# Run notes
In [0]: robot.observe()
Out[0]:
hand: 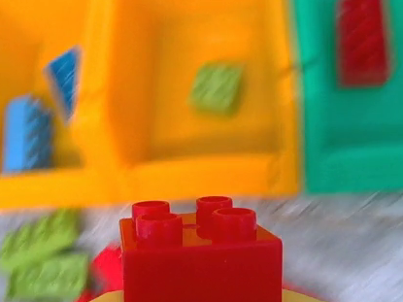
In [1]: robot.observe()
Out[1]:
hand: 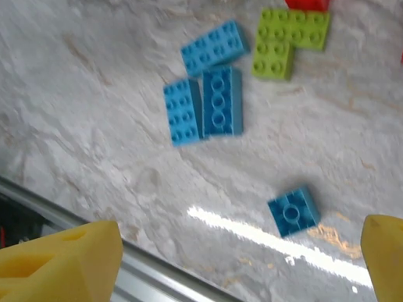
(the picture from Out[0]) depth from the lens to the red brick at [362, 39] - 10.1 inches
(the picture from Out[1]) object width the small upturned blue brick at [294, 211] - 1.5 inches
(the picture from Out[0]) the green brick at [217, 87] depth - 10.8 inches
